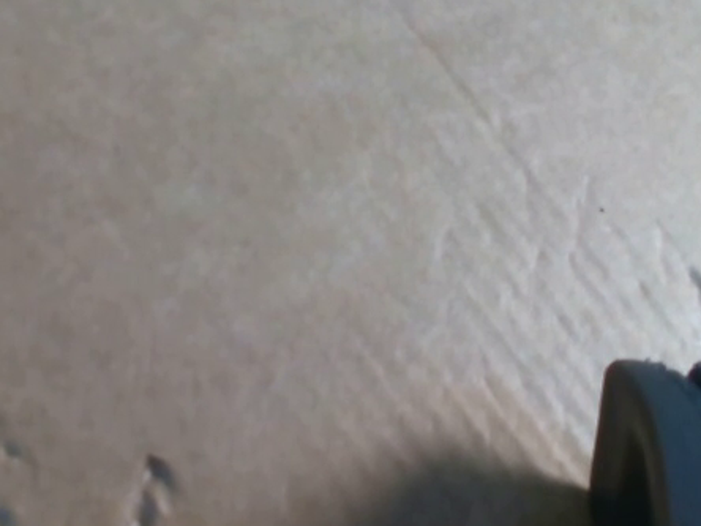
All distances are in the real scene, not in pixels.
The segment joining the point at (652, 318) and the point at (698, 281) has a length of 0.013 meters.
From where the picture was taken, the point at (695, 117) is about 0.171 meters away.
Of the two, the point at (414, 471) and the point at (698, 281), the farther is the point at (698, 281).
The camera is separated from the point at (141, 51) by 0.127 meters.
